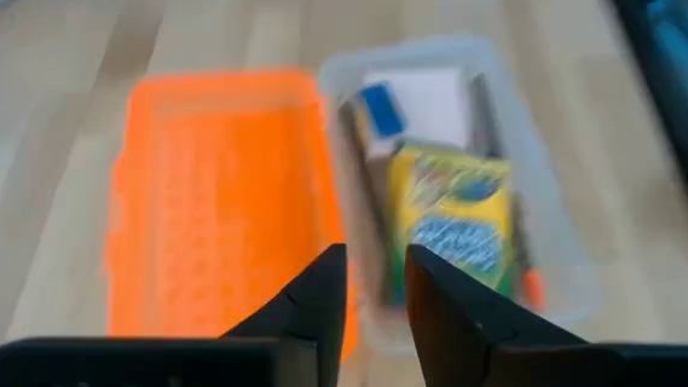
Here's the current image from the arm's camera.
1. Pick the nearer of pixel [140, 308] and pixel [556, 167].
pixel [140, 308]
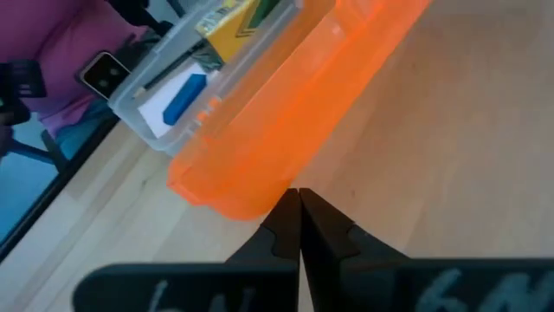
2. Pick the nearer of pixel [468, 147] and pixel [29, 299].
pixel [468, 147]
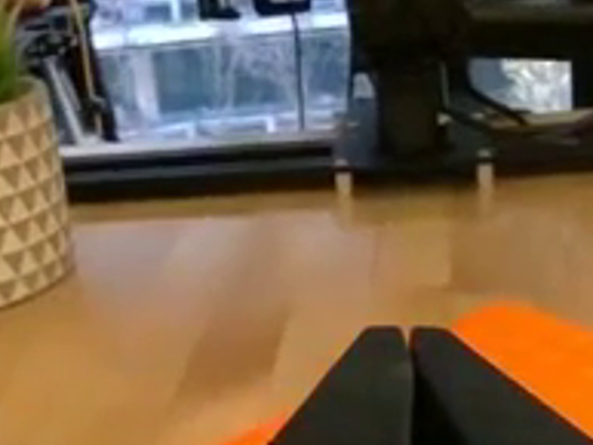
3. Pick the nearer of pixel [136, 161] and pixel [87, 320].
pixel [87, 320]
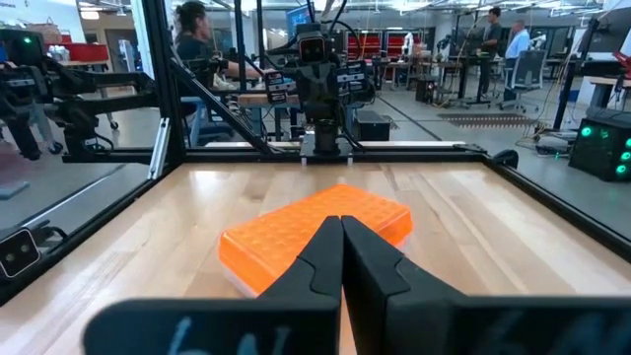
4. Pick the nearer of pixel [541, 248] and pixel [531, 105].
pixel [541, 248]
